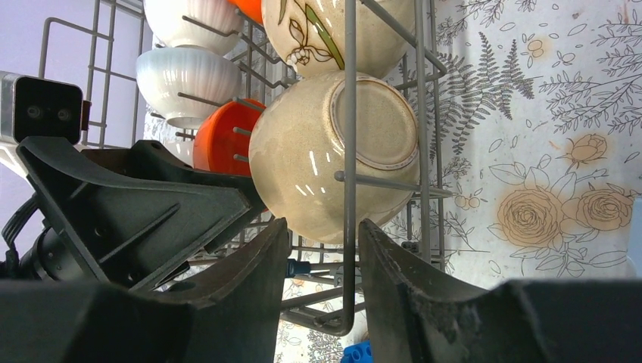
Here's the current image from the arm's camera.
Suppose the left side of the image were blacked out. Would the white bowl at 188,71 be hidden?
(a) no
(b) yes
b
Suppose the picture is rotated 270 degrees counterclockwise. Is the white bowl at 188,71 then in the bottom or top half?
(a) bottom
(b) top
b
